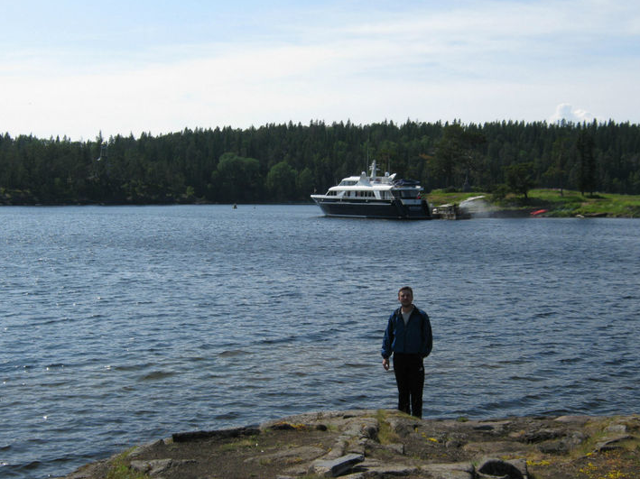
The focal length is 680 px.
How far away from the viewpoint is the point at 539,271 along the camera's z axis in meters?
45.5

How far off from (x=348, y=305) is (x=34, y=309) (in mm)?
13944

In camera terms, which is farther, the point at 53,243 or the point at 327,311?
the point at 53,243

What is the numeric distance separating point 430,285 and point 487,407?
22033mm

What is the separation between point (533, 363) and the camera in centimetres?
2084

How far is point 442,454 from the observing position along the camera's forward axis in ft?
36.8

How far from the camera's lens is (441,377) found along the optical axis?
751 inches

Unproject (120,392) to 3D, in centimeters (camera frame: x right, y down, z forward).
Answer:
(-509, 392, 1720)

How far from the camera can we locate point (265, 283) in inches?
1524

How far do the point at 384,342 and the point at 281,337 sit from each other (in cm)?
1104

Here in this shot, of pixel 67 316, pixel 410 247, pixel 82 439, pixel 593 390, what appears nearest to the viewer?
pixel 82 439

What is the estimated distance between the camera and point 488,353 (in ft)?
72.3

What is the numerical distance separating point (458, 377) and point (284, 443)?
8.46 metres

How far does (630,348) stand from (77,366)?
58.4ft

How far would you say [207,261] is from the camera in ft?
166

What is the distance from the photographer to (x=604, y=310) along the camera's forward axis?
99.8ft

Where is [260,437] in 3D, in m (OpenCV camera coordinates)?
(-1.09, 3.62, 12.38)

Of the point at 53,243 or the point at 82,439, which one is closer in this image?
the point at 82,439

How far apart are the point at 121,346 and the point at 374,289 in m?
17.3

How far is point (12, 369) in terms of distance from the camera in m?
19.3

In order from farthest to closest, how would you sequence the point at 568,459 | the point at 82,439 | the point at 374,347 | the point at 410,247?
1. the point at 410,247
2. the point at 374,347
3. the point at 82,439
4. the point at 568,459

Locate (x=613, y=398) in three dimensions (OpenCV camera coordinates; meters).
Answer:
(7.46, 4.04, 17.43)

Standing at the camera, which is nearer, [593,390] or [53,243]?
[593,390]
